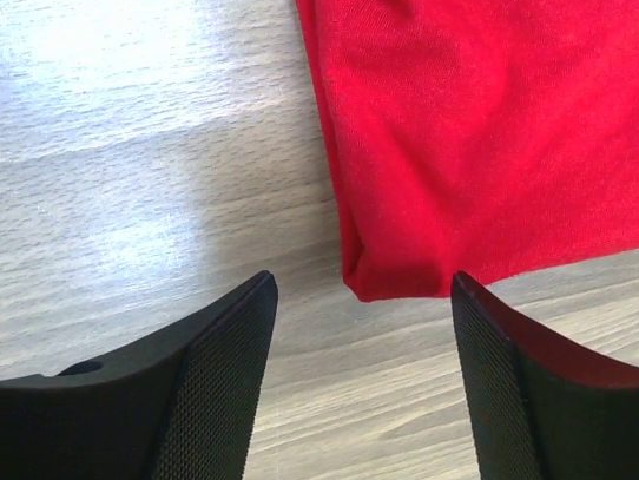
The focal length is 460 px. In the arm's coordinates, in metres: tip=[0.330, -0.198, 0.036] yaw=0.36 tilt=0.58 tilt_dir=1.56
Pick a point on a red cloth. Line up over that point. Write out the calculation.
Red cloth: pixel (535, 99)
Where the gripper would land: (359, 279)
Error right in the picture ≈ 0.062 m
Error up in the picture ≈ 0.055 m
Picture right, in the arm's axes = (cos(yaw), sin(yaw)) = (cos(0.36), sin(0.36)) = (0.936, 0.352)
Picture up, in the arm's axes = (-sin(yaw), cos(yaw)) = (-0.352, 0.936)
Move = error right · picture right + error up · picture up = 0.062 · (0.936, 0.352) + 0.055 · (-0.352, 0.936) = (0.039, 0.073) m
New position = tip + move = (0.330, -0.198) + (0.039, 0.073) = (0.369, -0.125) m
Distance to move = √(0.039² + 0.073²) = 0.083 m
Lined up before moving (within 0.02 m)? 0.083 ≥ 0.02, so no
